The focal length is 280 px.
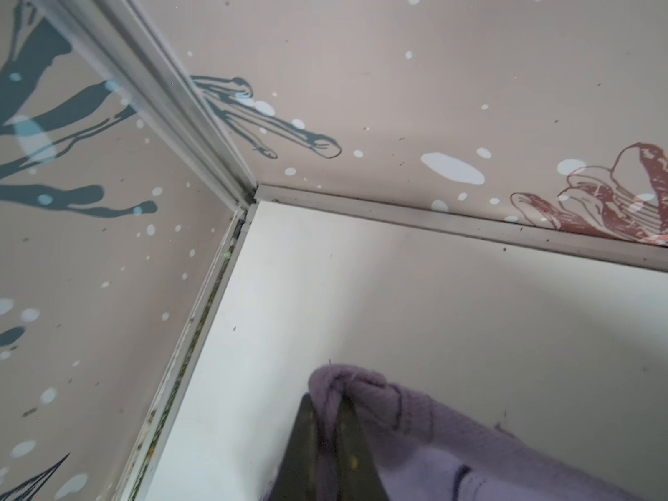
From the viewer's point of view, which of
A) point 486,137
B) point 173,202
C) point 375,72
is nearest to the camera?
point 375,72

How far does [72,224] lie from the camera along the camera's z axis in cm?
22.7

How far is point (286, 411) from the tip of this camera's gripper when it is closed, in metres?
0.204

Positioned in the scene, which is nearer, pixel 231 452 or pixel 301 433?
pixel 301 433

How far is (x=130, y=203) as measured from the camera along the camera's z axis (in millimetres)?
270

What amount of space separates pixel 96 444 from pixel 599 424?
461mm

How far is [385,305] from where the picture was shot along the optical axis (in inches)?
11.39

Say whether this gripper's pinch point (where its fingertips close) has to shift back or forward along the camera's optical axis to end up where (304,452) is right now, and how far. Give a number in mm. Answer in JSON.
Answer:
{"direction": "back", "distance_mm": 27}

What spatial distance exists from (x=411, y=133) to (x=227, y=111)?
190 millimetres

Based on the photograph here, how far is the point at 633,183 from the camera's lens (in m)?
0.239

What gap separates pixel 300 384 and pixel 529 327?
8.56 inches

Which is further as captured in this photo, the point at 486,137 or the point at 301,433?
the point at 486,137

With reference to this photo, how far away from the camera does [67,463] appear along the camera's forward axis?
0.858 ft

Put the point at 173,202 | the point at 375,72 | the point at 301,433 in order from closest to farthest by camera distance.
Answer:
the point at 301,433 → the point at 375,72 → the point at 173,202

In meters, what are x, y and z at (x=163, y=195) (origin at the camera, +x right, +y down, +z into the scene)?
(-0.189, -0.057, 0.303)

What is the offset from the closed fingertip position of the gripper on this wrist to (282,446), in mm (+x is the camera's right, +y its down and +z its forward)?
(-45, 121, 165)

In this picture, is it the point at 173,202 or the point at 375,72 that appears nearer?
the point at 375,72

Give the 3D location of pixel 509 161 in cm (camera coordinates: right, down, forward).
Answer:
(15.5, -7.4, 25.3)

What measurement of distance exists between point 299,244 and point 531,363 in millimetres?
246

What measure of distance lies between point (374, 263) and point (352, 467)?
0.810ft

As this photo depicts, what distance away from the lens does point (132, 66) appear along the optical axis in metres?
0.224

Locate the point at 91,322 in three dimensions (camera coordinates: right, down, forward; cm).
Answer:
(-22.9, 6.3, 25.7)

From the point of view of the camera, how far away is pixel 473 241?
11.68 inches

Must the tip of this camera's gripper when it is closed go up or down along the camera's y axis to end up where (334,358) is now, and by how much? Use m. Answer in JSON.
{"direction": "down", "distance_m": 0.051}

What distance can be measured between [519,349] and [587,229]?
0.474ft

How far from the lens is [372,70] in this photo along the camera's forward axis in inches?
8.39

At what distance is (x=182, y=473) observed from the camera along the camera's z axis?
0.268m
